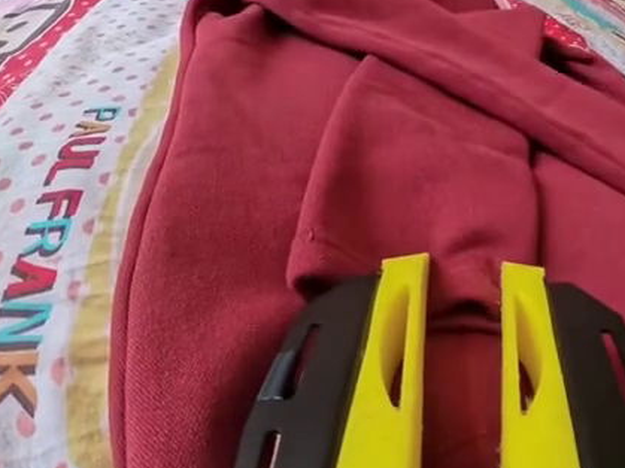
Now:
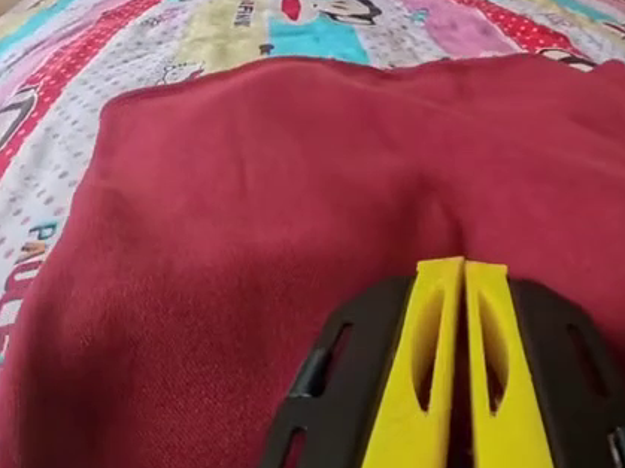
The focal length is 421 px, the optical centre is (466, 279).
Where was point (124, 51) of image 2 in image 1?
out of view
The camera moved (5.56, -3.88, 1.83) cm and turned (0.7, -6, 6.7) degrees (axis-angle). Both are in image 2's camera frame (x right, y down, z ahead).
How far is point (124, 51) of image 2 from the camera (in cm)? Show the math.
Same point in image 1: out of view, so can't triangulate
Depth ≈ 37.1 cm
